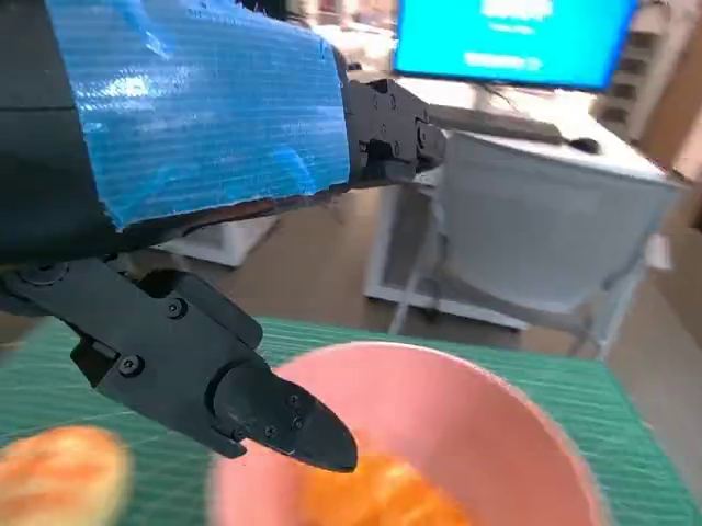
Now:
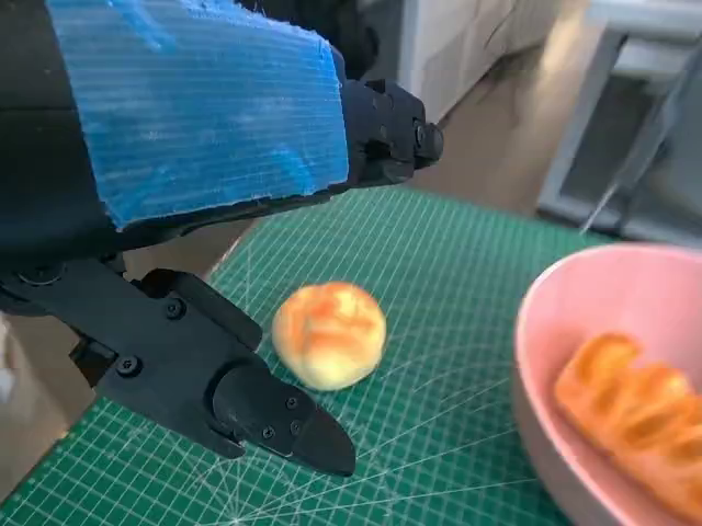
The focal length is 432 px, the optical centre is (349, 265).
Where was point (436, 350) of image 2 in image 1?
[200, 479]
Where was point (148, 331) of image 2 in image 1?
on the gripper
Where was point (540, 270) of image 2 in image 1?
hidden
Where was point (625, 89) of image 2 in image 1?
[413, 194]
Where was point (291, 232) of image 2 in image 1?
[45, 370]
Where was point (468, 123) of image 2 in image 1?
[298, 226]
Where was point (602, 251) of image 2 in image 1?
[331, 353]
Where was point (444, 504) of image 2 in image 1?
out of view
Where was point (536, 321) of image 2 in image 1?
hidden
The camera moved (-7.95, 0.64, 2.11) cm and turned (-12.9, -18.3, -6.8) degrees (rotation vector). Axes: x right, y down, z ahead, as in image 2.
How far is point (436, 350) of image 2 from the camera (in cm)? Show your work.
In image 1: (200, 479)
Lens distortion: small
With the camera's turn undone = (200, 479) rotated by (12.9, 18.3, 6.8) degrees = (334, 351)
Parallax in x = 334 - 436 = -102 px
Pixels from centre = 334 - 349 = -15 px
Depth = (focal length · move right - pixels from centre · move ahead) / parallax = (432 · (-7.95) - (-15) · 2.11) / (-102) = (-3434.4 - (-31.65)) / (-102) = -3402.75 / (-102) = 33.4 cm
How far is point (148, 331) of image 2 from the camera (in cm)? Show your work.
In image 1: it moves with the camera, so can't triangulate
Depth ≈ 7.9 cm
